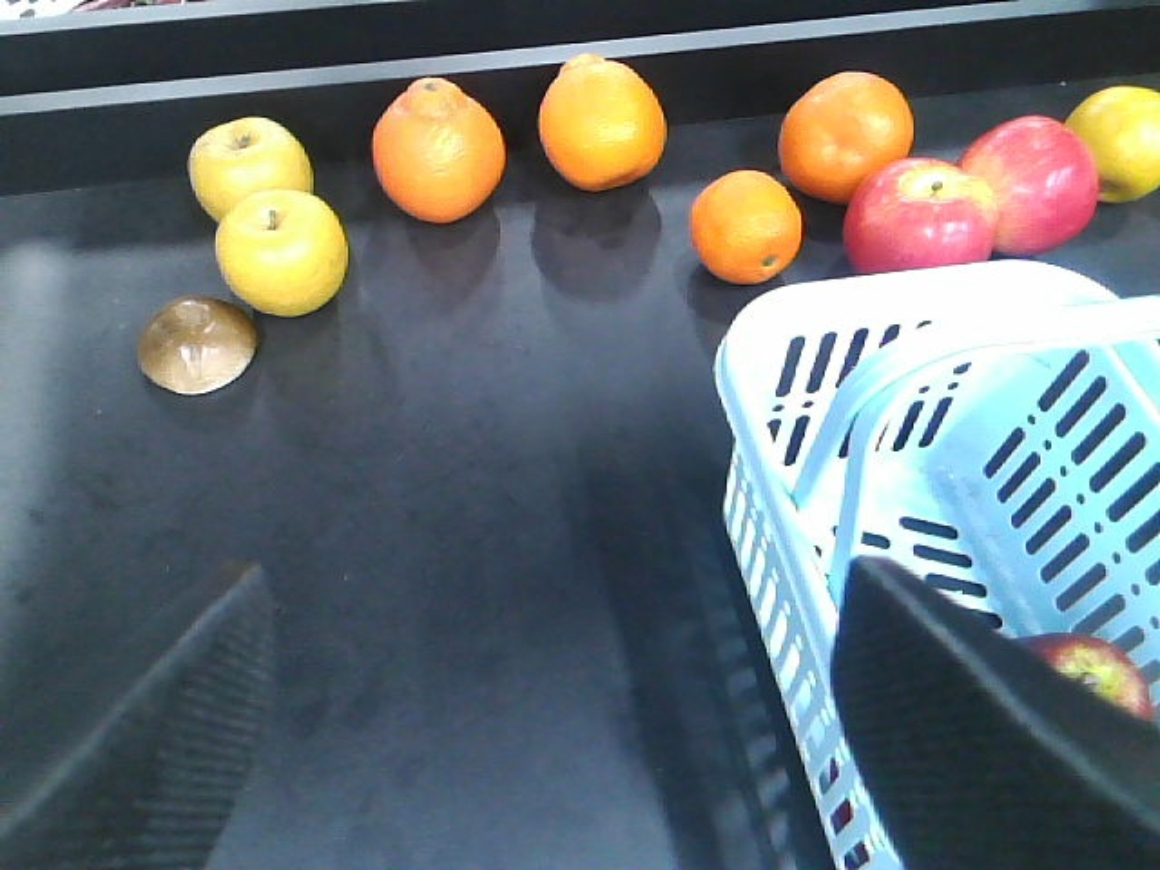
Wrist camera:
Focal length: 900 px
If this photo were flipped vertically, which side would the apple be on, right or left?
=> right
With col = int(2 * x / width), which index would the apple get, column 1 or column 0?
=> column 1
